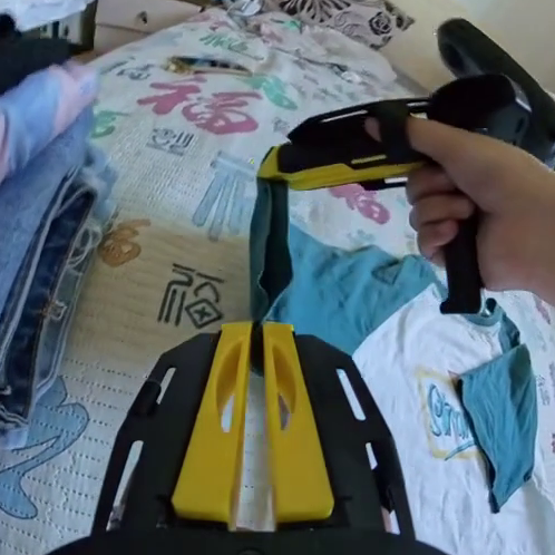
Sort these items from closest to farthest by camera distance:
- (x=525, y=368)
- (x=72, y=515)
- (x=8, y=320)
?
(x=8, y=320), (x=72, y=515), (x=525, y=368)

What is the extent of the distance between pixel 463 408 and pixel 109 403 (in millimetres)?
371

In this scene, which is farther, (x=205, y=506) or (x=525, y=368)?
(x=525, y=368)

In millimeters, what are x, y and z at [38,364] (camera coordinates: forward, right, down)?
(130, -124, 42)

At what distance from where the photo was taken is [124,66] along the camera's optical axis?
47.2cm

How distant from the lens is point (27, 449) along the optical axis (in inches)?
5.69

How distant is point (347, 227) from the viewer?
16.16 inches

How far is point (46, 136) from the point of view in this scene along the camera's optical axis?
13.1cm

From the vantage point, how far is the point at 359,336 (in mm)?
309

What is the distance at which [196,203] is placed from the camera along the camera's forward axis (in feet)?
1.06

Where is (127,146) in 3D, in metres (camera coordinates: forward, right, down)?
(0.338, -0.177, -0.162)

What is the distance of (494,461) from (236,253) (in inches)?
15.37

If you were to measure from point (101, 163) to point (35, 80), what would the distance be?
127 millimetres

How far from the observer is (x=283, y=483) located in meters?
0.06

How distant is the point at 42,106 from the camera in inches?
4.75

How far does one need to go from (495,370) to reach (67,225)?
1.698 ft

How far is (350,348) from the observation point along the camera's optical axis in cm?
29.6

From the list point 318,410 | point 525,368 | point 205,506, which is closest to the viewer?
point 205,506

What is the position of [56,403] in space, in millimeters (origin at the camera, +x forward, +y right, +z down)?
(171, -152, 83)

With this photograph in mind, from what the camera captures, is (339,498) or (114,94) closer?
(339,498)

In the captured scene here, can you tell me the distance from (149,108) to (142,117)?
1.29 inches

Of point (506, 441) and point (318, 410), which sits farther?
point (506, 441)
